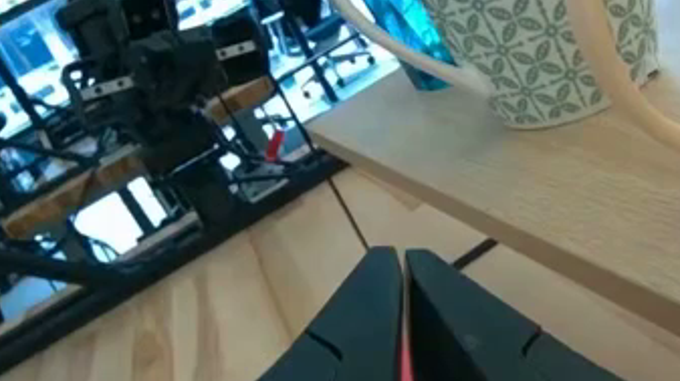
Query: Estimate, in the real 3D scene, the distance from point (x=382, y=103) to point (x=604, y=212).
Result: 213 mm
Query: camera to point (x=420, y=89) distance pls
Result: 359 mm
Query: I want to know how far point (x=91, y=335) is from point (x=505, y=174).
Result: 607 mm
Query: Which is nearer to the camera, would you say: point (x=91, y=335) or point (x=505, y=174)?
Result: point (x=505, y=174)
Query: Next, the distance between point (x=495, y=307) and point (x=420, y=89).
Result: 285 mm
Query: Identify whichever of point (x=438, y=178) and point (x=382, y=103) lies farther from the camera.
Result: point (x=382, y=103)
Query: what depth is point (x=604, y=212) at
Result: 174 mm
Query: camera to point (x=495, y=307) distance pls
Result: 84 mm
